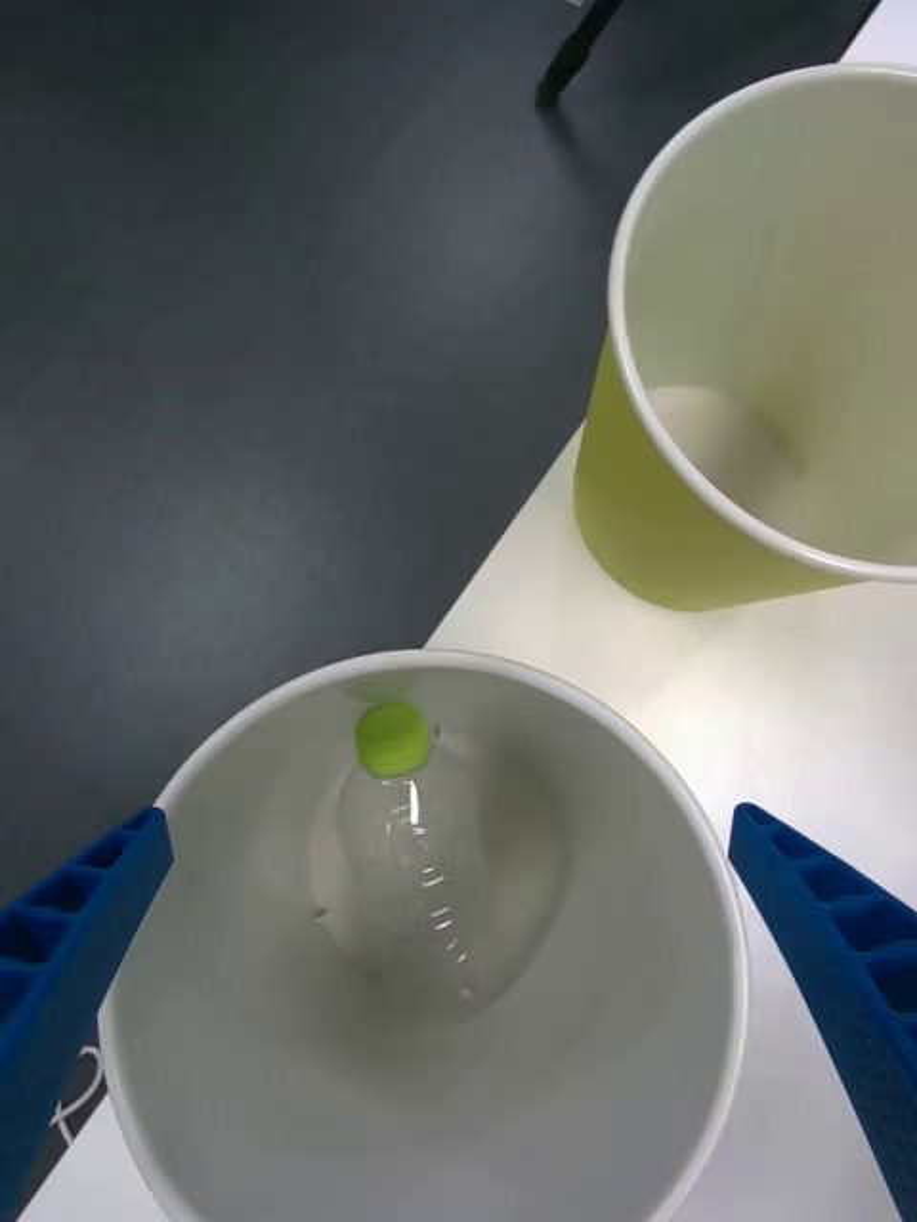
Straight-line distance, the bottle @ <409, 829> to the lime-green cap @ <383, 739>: 169 millimeters.
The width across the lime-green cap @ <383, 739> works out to 30 millimeters.
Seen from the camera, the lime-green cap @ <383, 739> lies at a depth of 309 millimeters.
